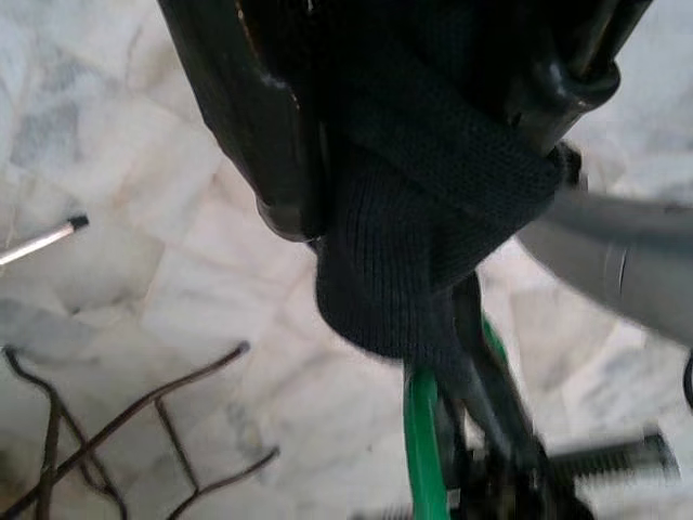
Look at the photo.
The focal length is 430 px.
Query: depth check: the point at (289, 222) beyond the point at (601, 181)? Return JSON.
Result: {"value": false}
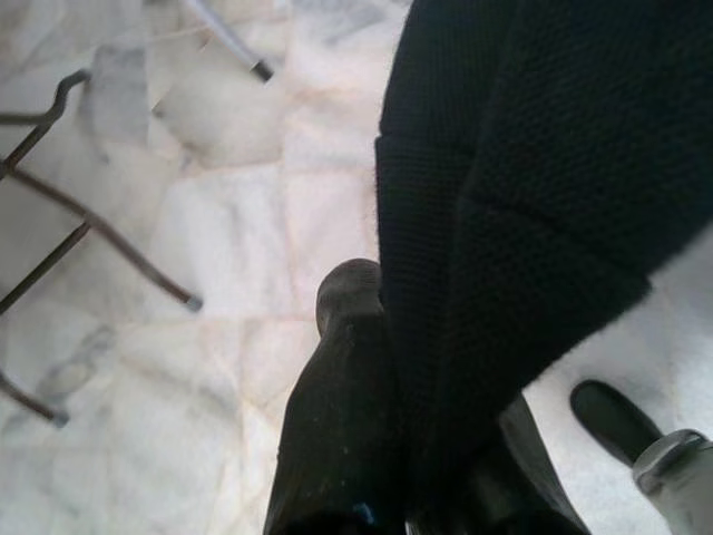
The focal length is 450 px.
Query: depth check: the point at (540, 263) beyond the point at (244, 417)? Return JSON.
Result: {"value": false}
